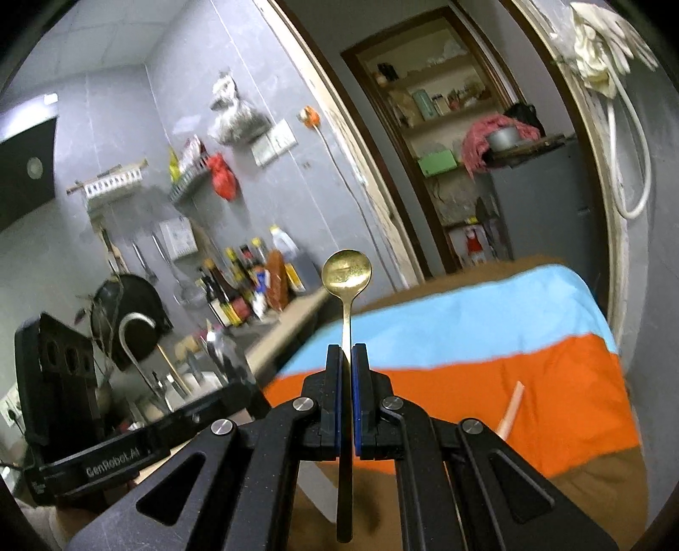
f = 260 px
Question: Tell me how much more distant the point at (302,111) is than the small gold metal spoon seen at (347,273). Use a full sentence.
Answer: The range offset of the point at (302,111) beyond the small gold metal spoon seen at (347,273) is 18.9 inches.

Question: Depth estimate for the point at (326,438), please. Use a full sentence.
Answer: Looking through the camera, the point at (326,438) is about 2.6 inches away.

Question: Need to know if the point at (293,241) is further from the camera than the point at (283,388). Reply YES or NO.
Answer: YES

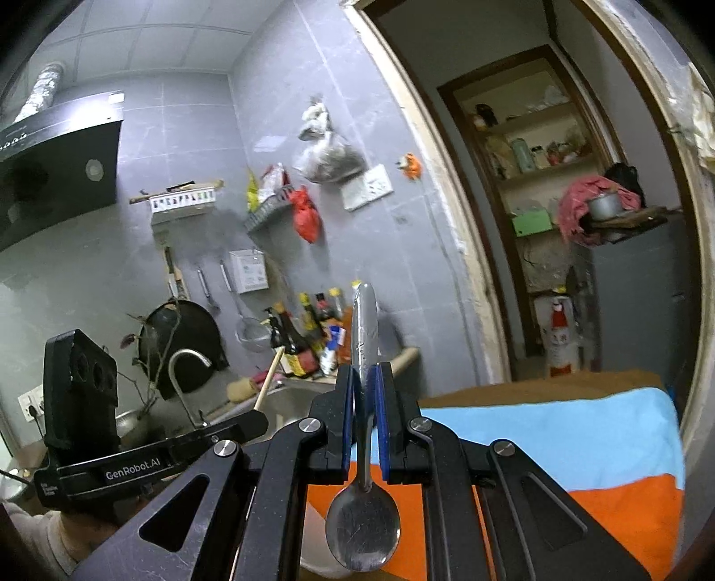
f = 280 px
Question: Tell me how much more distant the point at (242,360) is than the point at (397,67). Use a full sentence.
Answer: The range offset of the point at (242,360) beyond the point at (397,67) is 14.6 inches.

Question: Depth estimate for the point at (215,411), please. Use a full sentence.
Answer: Looking through the camera, the point at (215,411) is about 32.4 inches away.

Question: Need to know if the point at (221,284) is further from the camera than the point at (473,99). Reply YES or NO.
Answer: NO

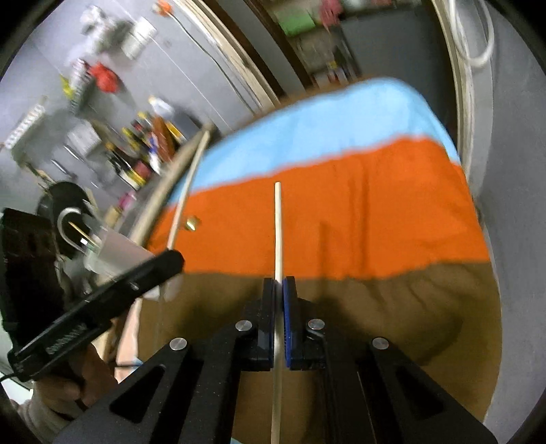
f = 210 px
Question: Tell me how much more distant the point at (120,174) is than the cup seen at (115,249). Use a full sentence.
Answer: The range offset of the point at (120,174) beyond the cup seen at (115,249) is 21.4 inches.

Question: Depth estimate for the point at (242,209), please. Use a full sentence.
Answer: Looking through the camera, the point at (242,209) is about 10.6 inches away.

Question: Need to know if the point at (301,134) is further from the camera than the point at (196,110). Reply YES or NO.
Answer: NO

